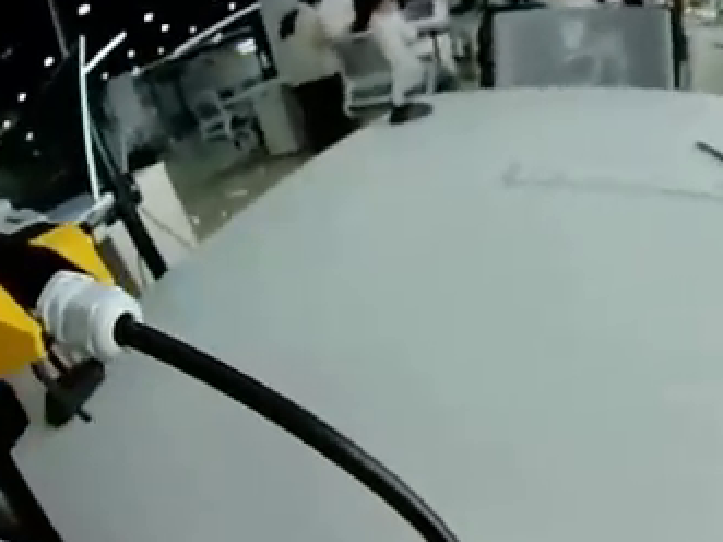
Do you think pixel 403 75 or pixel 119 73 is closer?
pixel 403 75

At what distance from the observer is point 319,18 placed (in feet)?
9.956

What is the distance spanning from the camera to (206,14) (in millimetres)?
4875

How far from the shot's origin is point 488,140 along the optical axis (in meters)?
0.715

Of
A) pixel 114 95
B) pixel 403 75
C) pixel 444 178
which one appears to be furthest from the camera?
pixel 114 95

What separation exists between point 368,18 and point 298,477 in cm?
299.4

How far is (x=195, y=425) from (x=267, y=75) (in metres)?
5.522

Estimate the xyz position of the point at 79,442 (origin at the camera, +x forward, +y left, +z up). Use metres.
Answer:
(0.388, 0.300, -0.152)

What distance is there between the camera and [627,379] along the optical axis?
0.244 m

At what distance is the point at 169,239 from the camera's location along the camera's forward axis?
193.1cm

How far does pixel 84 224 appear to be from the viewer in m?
0.541

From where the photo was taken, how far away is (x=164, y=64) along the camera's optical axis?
4.732 metres

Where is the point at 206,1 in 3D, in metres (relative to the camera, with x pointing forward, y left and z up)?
(4.779, 2.058, 3.347)

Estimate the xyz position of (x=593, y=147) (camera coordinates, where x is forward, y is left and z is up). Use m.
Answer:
(0.589, -0.318, 0.190)

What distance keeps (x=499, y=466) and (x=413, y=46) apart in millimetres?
3036

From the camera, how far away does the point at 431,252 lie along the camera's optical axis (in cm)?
45.0

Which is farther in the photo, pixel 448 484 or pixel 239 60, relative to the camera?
pixel 239 60

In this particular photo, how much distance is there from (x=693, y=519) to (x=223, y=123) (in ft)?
15.958

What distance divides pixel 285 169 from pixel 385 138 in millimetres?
2949

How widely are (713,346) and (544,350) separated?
0.392ft

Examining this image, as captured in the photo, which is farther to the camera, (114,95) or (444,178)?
(114,95)

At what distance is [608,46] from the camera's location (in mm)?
893

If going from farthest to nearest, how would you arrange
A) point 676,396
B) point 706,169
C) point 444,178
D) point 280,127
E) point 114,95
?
point 114,95
point 280,127
point 444,178
point 706,169
point 676,396
